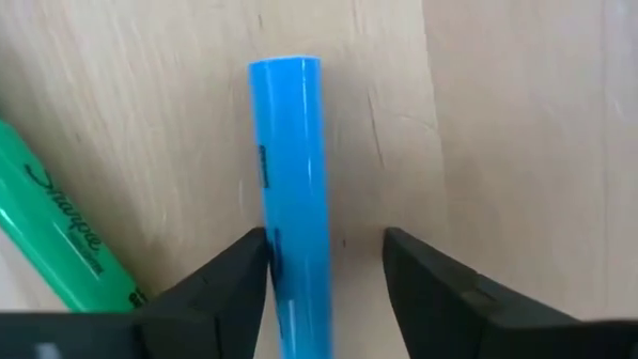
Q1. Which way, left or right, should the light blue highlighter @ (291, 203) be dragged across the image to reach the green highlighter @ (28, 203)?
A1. left

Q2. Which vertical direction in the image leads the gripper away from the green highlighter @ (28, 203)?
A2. down

